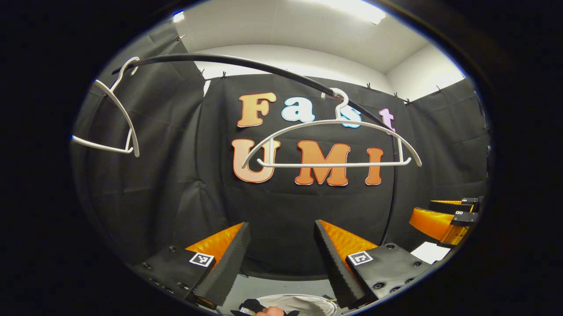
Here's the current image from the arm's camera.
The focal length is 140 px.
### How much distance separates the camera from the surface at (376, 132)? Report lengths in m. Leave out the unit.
0.893

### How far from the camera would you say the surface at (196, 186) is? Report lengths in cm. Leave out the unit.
81.4

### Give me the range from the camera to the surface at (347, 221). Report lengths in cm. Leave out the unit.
81.3

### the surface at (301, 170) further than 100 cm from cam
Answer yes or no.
No

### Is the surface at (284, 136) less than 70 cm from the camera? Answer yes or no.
No

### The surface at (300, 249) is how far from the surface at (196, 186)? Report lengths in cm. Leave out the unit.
86.3

